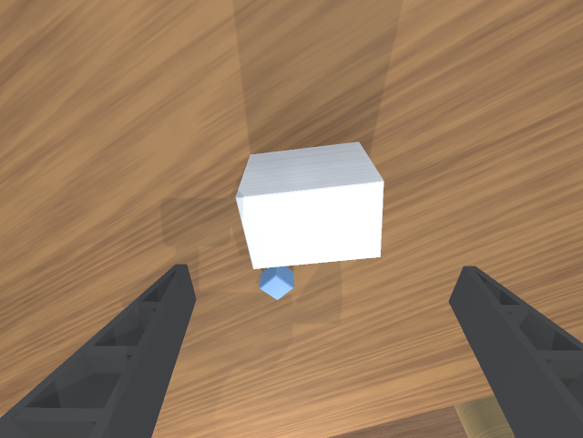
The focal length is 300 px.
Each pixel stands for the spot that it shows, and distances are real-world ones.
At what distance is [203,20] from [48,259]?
0.672 feet

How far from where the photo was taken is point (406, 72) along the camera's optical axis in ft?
0.518

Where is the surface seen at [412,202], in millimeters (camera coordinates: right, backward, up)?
(81, -199, 11)

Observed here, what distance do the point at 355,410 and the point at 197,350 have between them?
0.196 metres

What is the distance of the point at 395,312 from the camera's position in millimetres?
255

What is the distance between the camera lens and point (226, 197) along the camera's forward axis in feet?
0.646

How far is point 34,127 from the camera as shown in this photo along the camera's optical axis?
6.80 inches

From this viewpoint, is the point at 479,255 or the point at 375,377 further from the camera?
the point at 375,377

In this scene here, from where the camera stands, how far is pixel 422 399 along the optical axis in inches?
12.91

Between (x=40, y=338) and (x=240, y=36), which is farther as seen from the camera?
(x=40, y=338)

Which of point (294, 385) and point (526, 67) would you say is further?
point (294, 385)

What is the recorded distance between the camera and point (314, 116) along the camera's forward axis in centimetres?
17.0

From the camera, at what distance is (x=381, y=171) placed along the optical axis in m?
0.187

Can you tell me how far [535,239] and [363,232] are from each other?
0.159 meters

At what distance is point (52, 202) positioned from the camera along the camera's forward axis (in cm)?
19.9

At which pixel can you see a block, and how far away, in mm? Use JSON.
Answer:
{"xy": [311, 205], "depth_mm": 135}

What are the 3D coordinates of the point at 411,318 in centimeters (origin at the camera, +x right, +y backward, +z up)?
(10.4, -25.9, -8.6)

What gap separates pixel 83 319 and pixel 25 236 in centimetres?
8.9
